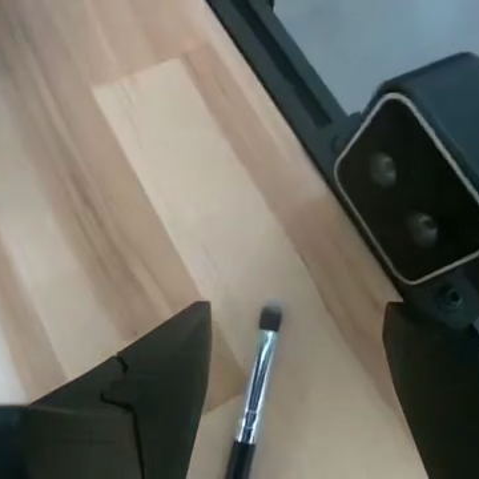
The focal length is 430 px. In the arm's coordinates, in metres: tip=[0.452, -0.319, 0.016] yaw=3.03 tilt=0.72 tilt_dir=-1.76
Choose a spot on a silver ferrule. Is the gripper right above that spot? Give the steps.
Silver ferrule: pixel (257, 386)
Where the gripper would land: (296, 333)
Gap right in the picture ≈ -0.011 m
Gap up in the picture ≈ -0.015 m
Picture right, in the arm's axes = (cos(yaw), sin(yaw)) = (cos(3.03), sin(3.03)) = (-0.994, 0.111)
Picture up, in the arm's axes = (-sin(yaw), cos(yaw)) = (-0.111, -0.994)
Move = gap right · picture right + gap up · picture up = -0.011 · (-0.994, 0.111) + (-0.015) · (-0.111, -0.994) = (0.013, 0.014) m
Goal = tip + move = (0.452, -0.319) + (0.013, 0.014) = (0.465, -0.305) m
Length of the move = √(0.013² + 0.014²) = 0.019 m
Lined up (within 0.02 m)? 0.019 < 0.02, so yes
